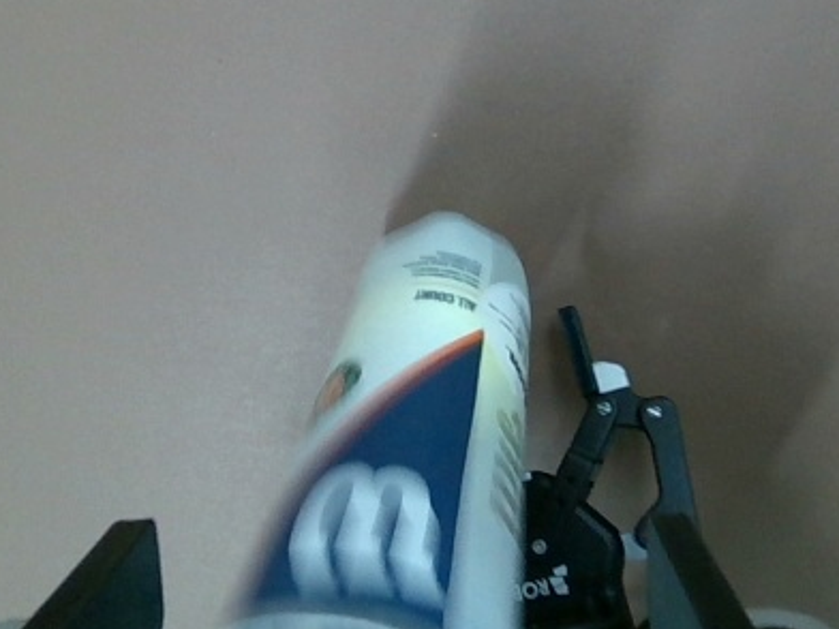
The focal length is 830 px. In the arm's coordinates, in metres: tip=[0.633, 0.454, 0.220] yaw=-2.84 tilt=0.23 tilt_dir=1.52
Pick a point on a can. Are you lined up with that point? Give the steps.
Can: pixel (375, 619)
Spot straight below the gripper: (446, 318)
Offset right in the picture ≈ -0.006 m
Offset up in the picture ≈ -0.018 m
Picture right, in the arm's axes = (cos(yaw), sin(yaw)) = (cos(-2.84), sin(-2.84)) = (-0.955, -0.297)
Picture up, in the arm's axes = (-sin(yaw), cos(yaw)) = (0.297, -0.955)
Move = offset right · picture right + offset up · picture up = -0.006 · (-0.955, -0.297) + (-0.018) · (0.297, -0.955) = (0.000, 0.019) m
Goal = tip + move = (0.633, 0.454) + (0.000, 0.019) = (0.633, 0.473) m
Distance to move = √(0.000² + 0.019²) = 0.019 m
Lined up (within 0.02 m)? 0.019 < 0.02, so yes
